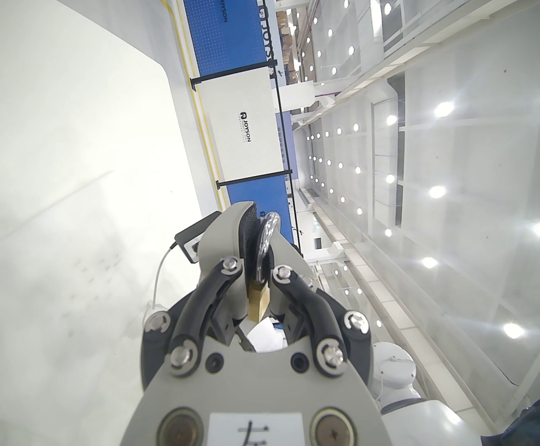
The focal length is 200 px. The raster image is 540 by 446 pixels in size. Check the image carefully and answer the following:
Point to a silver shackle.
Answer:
(266, 241)

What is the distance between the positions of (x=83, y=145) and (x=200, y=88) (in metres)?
2.855

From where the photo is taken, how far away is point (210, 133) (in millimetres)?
2772

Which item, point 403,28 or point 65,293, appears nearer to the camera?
point 65,293

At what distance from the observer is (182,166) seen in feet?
1.887

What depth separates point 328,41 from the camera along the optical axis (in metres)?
9.245

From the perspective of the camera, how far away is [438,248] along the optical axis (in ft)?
21.675

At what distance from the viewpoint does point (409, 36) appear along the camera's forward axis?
18.011ft

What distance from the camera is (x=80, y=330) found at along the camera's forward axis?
0.229m

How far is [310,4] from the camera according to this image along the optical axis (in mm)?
9337

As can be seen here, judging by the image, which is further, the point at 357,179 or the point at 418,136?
the point at 357,179

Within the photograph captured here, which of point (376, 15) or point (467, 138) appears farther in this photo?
point (376, 15)

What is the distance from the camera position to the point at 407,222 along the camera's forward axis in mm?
7779

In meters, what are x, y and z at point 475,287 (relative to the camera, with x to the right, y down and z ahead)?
(6.384, 1.938, 5.581)

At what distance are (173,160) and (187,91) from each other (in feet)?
8.077

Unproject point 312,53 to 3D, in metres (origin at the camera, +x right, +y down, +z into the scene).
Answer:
(2.803, -9.406, 10.787)

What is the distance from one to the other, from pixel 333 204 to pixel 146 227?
12503 millimetres

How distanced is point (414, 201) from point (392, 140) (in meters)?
2.541
